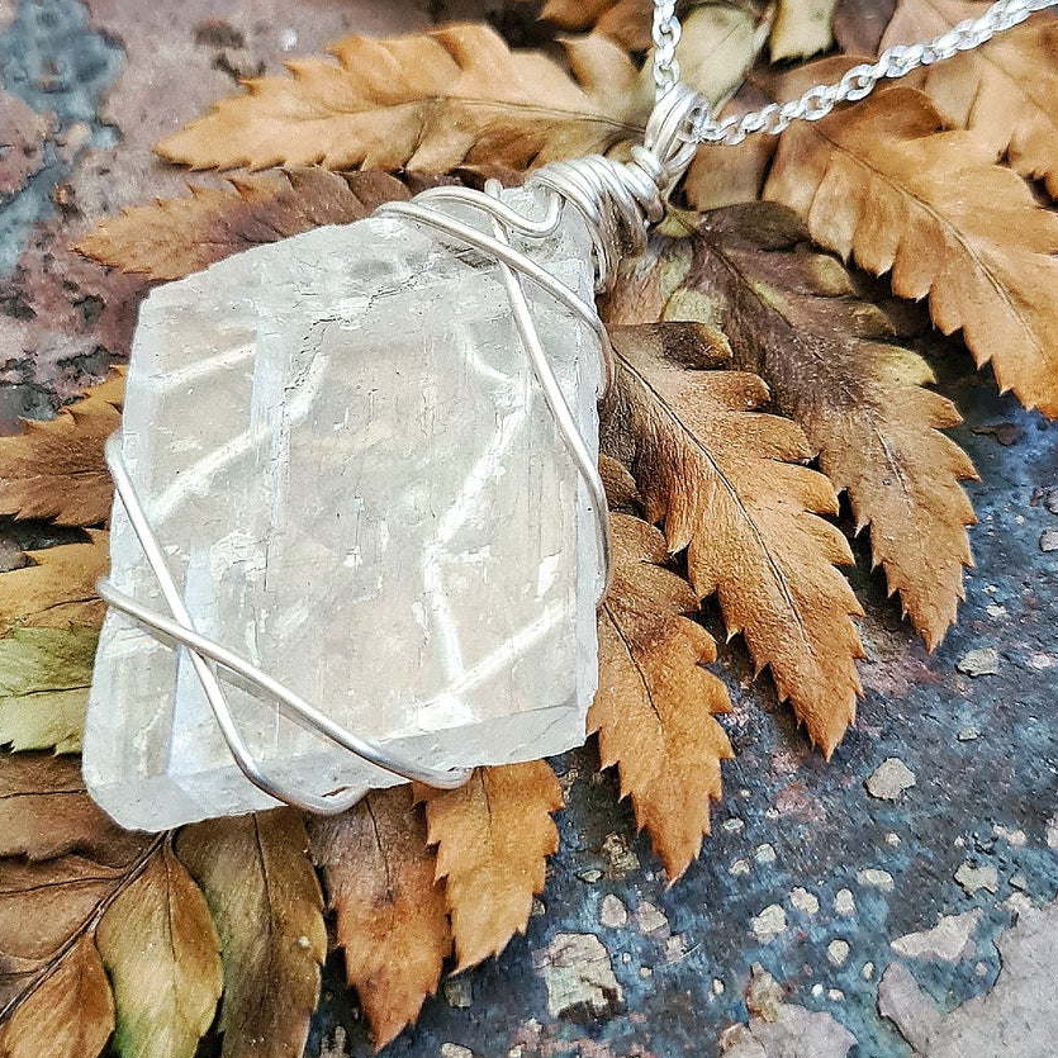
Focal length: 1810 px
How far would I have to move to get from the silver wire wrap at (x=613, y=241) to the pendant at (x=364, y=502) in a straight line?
~2.0 cm
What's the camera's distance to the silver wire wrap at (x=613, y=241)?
Roughly 8.7 cm.
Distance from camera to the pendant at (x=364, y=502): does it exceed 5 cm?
yes
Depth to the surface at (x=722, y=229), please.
The surface at (x=722, y=229) sits about 9.0 cm away.
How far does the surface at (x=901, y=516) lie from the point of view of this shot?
Estimated at 8.3 cm.
